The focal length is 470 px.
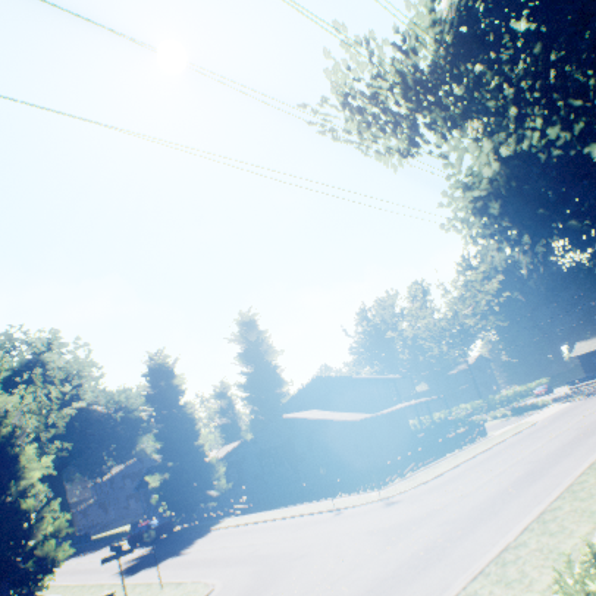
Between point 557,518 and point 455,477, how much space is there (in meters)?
11.8

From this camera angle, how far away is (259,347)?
228 feet

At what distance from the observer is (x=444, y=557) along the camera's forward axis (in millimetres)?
11344

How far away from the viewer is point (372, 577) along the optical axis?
452 inches

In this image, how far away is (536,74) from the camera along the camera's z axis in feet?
36.7

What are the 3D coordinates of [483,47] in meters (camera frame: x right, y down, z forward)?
(4.42, -5.80, 11.49)

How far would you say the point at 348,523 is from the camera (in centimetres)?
1934

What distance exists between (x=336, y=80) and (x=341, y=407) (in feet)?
127

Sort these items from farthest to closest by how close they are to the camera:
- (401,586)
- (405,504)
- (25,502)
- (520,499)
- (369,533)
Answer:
(25,502)
(405,504)
(369,533)
(520,499)
(401,586)

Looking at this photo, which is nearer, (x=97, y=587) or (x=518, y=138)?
(x=518, y=138)

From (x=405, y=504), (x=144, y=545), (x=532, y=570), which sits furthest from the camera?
(x=144, y=545)

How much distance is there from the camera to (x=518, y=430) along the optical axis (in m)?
33.0

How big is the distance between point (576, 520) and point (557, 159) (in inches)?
412

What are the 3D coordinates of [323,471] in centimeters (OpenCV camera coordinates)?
(151, 986, 2540)

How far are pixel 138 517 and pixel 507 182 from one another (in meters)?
79.6

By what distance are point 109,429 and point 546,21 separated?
70.8m

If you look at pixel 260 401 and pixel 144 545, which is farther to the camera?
pixel 260 401

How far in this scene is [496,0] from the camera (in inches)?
409

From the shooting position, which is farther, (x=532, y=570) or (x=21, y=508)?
(x=21, y=508)

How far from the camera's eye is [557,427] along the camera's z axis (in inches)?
1137

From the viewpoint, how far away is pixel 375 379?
47.3 meters

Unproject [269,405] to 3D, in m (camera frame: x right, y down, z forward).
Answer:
(-3.97, 16.14, 67.85)

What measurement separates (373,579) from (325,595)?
4.30 ft
